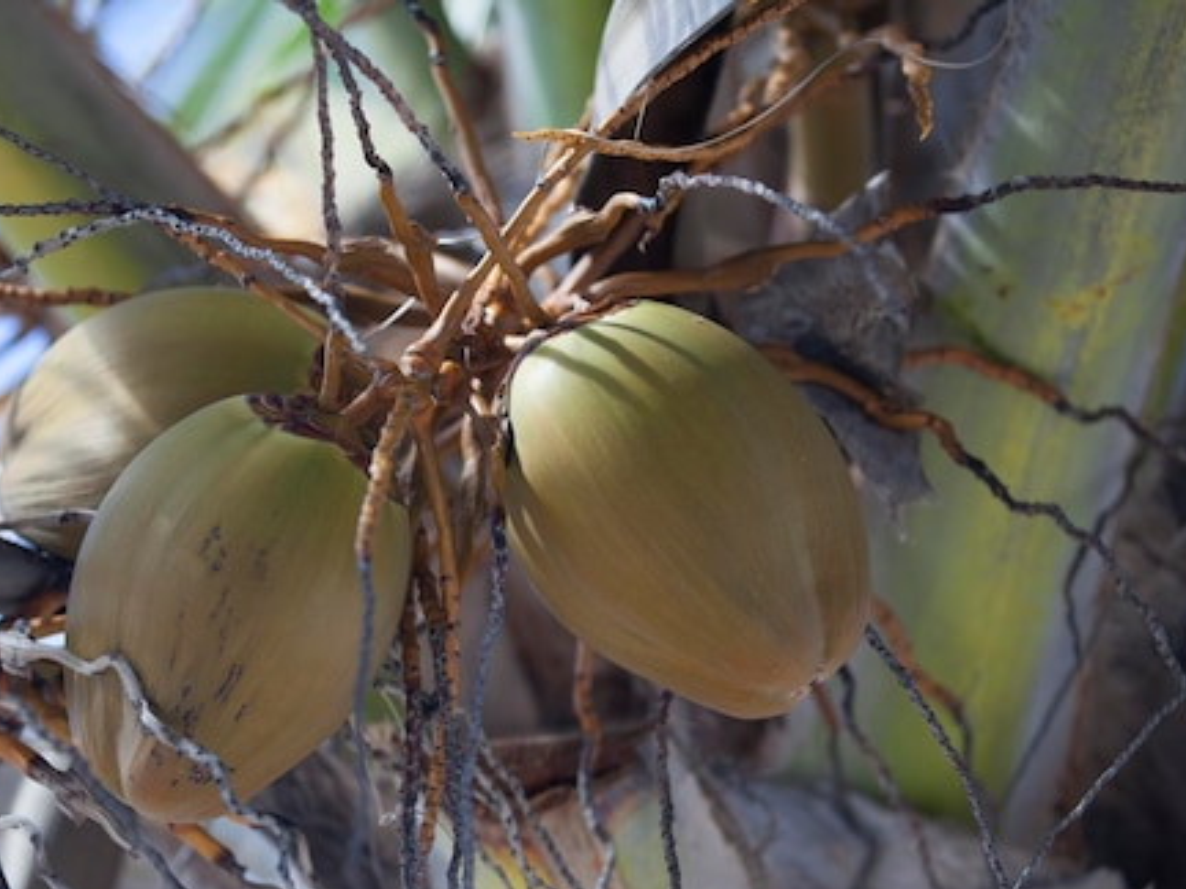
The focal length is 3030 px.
I'm curious how long the coconut cluster at [297, 594] is. Report lengths in cm. Just the number.
43

will need to grip the yellow coconut at [231, 605], how wide is it
Report lengths in cm. Just the number.
17

Looking at this photo, what's the depth of the coconut cluster at [297, 594]? Report lengths in cm. Just the number.
157

Depth to the yellow coconut at [231, 605], please. Report lengths in cm. Just the number.
157

